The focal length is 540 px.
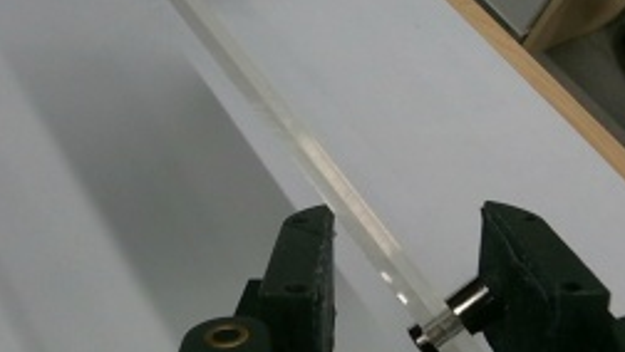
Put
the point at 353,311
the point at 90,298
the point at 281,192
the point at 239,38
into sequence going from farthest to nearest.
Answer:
the point at 239,38 → the point at 281,192 → the point at 353,311 → the point at 90,298

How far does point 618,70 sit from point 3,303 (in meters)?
1.852

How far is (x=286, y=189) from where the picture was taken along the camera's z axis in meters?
0.331

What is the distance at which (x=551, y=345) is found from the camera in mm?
71

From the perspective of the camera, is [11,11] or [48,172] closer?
[48,172]

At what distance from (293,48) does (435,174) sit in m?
0.142

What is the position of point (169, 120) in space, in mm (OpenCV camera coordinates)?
(-86, -34, 343)

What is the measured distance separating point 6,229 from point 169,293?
0.085 m

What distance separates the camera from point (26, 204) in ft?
0.942

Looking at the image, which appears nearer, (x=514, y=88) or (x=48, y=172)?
(x=48, y=172)

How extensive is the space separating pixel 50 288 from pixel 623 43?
199.4 cm

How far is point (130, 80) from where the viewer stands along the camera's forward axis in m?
0.354

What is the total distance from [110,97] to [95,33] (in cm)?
5.7

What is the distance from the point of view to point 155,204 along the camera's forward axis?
0.304m

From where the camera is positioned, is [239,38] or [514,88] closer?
[239,38]

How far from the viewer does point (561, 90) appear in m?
0.496

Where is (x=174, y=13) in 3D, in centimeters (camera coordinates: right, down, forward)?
(-9.6, -11.4, 40.0)

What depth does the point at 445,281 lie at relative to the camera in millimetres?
317

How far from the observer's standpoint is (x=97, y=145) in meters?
0.319

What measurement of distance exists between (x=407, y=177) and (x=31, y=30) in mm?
256

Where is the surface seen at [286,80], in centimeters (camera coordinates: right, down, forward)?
(-1.7, -6.6, 38.7)

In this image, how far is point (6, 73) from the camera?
33.5cm

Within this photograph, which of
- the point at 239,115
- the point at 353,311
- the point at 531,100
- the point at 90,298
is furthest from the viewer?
the point at 531,100
